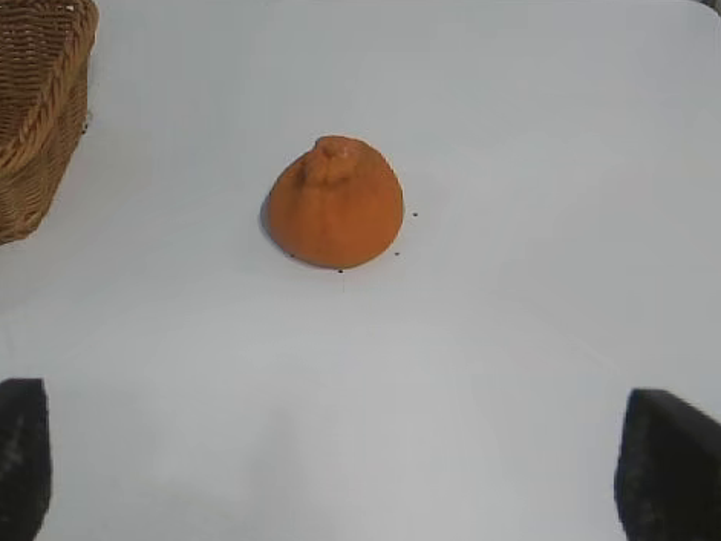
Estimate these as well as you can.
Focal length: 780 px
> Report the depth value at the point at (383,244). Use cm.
Approx. 47.5 cm
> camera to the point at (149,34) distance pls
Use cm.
Approx. 64.4 cm
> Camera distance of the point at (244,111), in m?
Approx. 0.577 m
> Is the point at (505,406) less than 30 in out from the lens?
Yes
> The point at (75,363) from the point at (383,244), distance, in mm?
Approx. 188 mm
